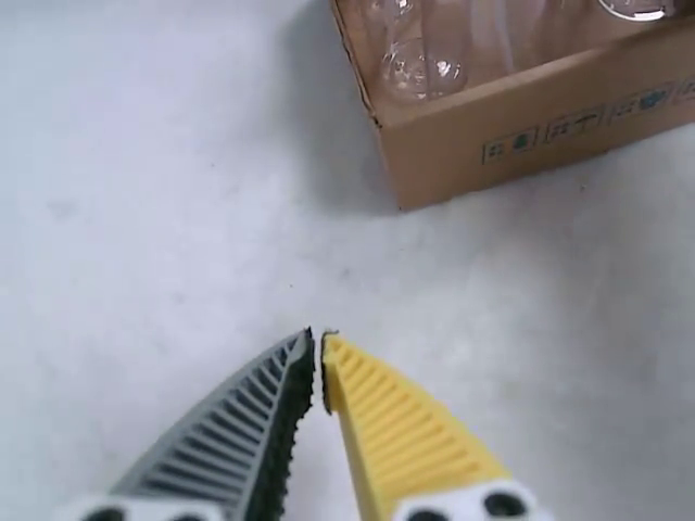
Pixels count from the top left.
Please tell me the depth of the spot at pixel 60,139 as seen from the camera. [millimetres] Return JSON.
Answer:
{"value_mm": 317}
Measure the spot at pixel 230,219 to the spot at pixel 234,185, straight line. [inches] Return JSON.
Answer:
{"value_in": 0.9}
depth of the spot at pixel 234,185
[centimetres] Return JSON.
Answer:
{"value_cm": 27.4}
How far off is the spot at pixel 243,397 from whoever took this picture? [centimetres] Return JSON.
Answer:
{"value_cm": 10.5}
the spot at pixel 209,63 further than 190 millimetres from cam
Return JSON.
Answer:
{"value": true}
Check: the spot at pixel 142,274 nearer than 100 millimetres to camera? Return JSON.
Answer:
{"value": false}
